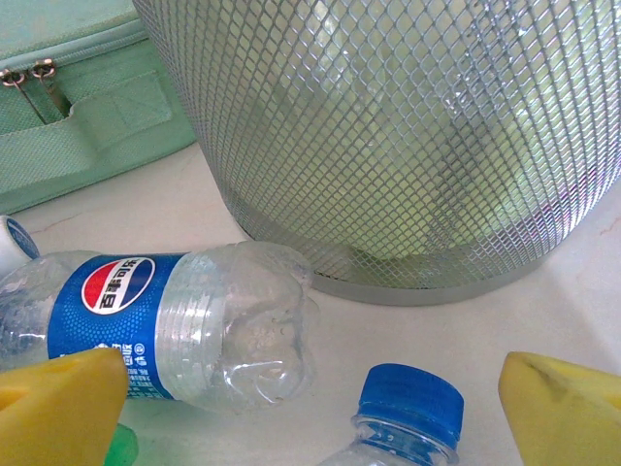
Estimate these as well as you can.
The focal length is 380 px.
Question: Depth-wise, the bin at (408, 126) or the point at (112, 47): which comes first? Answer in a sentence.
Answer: Out of the bin at (408, 126) and the point at (112, 47), closest to the camera is the bin at (408, 126).

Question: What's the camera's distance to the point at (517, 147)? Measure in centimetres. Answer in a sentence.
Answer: The distance between the lens and the point at (517, 147) is 10.4cm.

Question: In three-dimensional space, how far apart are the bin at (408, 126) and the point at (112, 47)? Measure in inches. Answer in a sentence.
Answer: The estimated distance from the point at (112, 47) to the bin at (408, 126) is 7.2in.

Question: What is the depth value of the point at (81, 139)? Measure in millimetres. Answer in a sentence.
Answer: Looking through the camera, the point at (81, 139) is about 218mm away.

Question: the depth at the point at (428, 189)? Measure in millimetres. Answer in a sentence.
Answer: The estimated depth of the point at (428, 189) from the camera is 119mm.

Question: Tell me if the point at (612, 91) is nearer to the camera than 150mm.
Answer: yes

